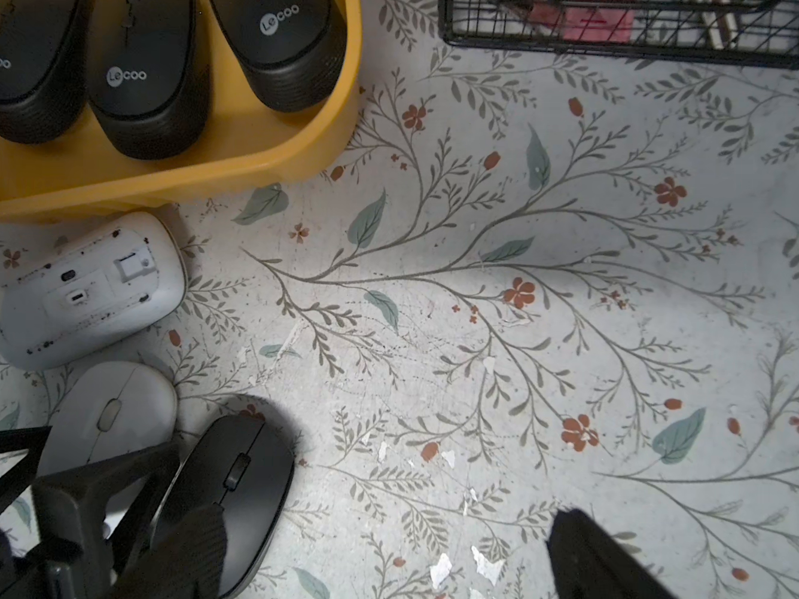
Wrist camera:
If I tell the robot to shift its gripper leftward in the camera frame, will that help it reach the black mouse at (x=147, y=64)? yes
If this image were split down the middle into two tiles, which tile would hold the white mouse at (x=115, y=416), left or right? left
